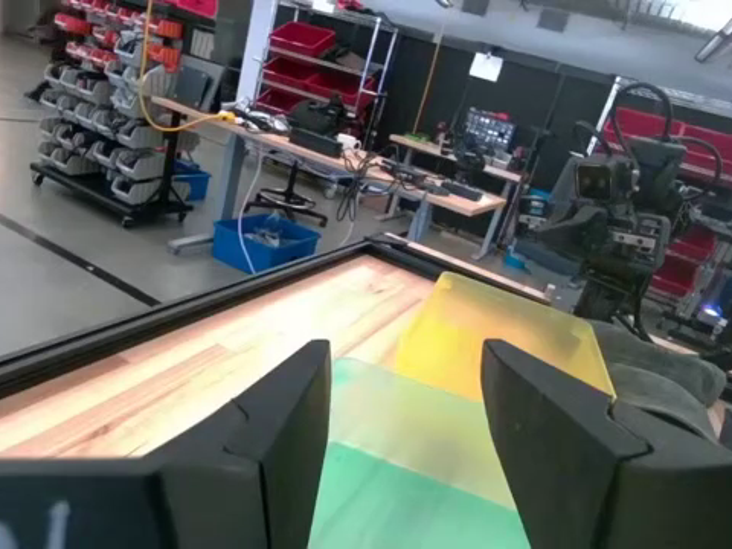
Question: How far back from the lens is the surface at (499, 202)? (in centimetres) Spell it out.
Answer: two hundred fifty-eight centimetres

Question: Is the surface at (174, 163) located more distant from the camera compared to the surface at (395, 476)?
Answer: yes

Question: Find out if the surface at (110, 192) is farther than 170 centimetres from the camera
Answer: yes

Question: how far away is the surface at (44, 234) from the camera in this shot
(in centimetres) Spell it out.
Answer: two hundred sixty centimetres

